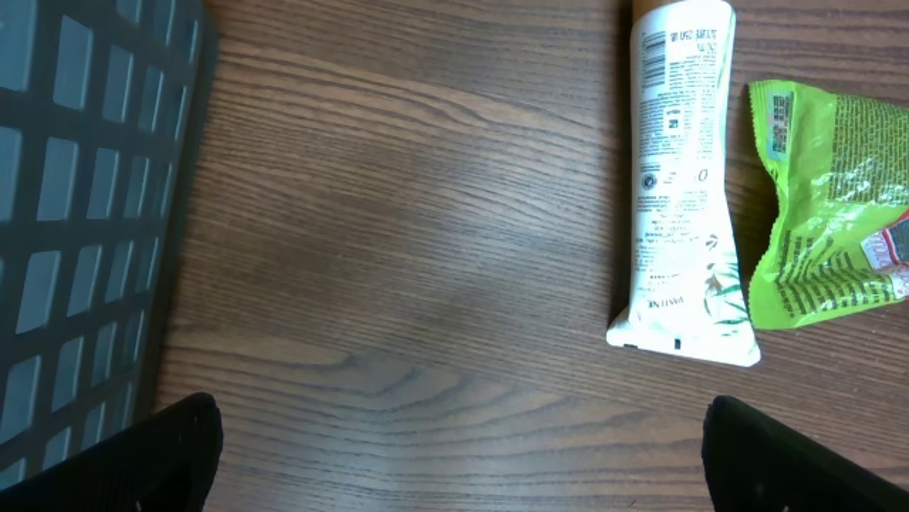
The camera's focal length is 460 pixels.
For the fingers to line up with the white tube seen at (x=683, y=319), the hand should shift 0.119 m to the right.
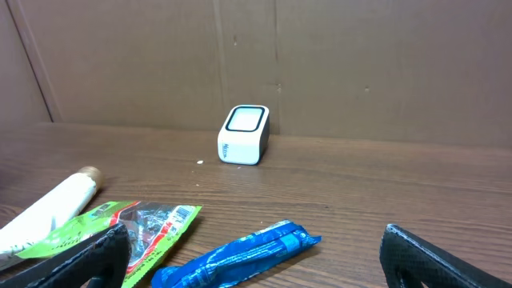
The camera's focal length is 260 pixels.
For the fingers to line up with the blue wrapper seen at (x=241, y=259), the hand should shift 0.014 m to the left.
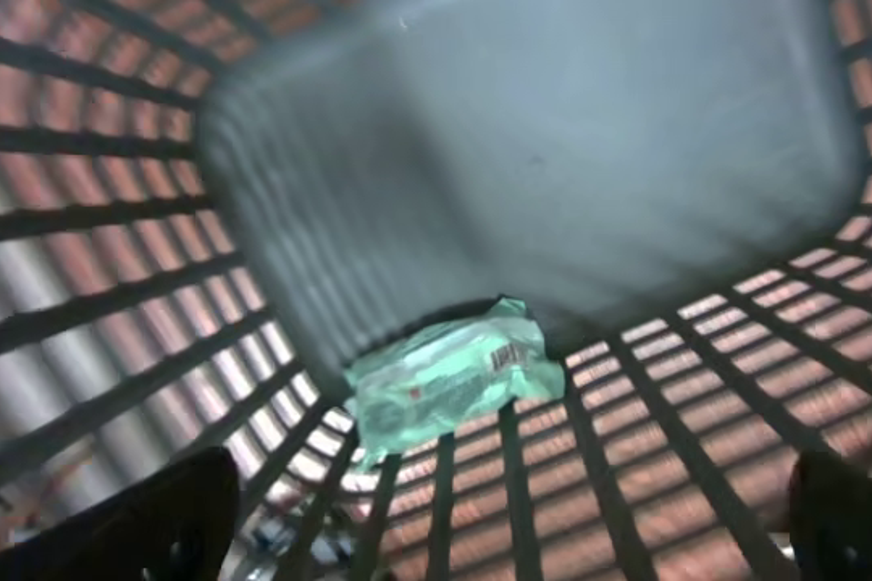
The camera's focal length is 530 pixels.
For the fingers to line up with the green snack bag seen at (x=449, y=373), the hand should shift 0.032 m to the left.
